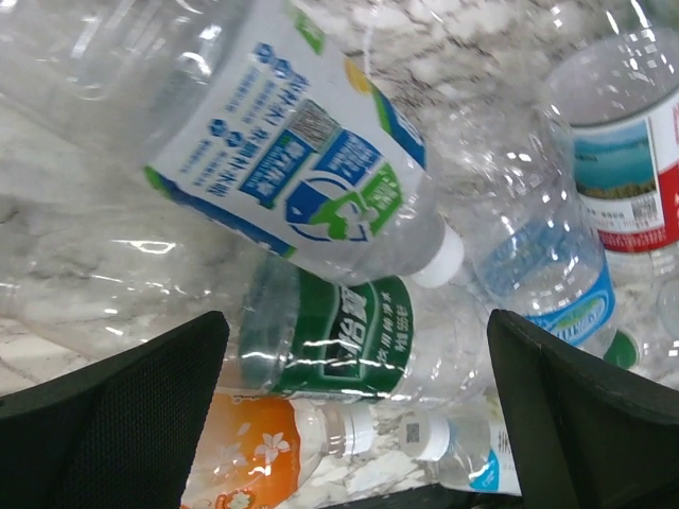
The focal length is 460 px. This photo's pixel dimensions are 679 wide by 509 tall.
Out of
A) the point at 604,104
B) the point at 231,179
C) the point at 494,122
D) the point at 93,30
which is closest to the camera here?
the point at 93,30

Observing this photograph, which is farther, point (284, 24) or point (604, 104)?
point (604, 104)

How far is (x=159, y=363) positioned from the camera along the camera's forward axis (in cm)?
10.9

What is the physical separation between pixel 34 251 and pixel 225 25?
125 millimetres

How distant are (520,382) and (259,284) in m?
0.122

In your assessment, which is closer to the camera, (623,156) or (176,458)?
(176,458)

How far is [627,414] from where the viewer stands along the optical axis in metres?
0.064

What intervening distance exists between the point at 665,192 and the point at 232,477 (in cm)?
23.1

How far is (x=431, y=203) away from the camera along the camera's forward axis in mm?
164

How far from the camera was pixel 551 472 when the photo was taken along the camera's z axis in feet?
0.306

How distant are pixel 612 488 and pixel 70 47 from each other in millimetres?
138

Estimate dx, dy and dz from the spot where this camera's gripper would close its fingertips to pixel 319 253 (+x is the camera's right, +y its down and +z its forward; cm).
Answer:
(-1.1, -2.0, 0.1)

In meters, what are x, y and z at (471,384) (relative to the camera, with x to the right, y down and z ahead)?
(0.067, 0.066, 0.227)

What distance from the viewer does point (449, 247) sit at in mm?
195

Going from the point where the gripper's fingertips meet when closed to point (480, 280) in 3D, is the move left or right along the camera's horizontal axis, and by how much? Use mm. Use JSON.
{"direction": "right", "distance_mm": 63}

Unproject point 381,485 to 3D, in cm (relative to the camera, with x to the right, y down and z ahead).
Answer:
(3.3, 17.9, 35.1)

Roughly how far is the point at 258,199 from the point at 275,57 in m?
0.038

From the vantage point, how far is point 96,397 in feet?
0.280

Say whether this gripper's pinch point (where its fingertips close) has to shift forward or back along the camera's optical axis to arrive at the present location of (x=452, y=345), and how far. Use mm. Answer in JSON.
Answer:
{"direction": "forward", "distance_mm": 70}

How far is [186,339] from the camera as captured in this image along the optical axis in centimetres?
12.3

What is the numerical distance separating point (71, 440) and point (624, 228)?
0.240 metres

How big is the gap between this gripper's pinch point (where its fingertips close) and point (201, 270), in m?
0.091

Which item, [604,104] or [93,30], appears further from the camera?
[604,104]

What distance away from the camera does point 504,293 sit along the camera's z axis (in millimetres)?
217

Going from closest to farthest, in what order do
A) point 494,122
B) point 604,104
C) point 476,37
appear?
point 604,104, point 476,37, point 494,122

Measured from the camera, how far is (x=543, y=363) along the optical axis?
0.318ft

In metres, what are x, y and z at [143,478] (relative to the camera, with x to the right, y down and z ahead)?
(-0.042, 0.048, 0.102)
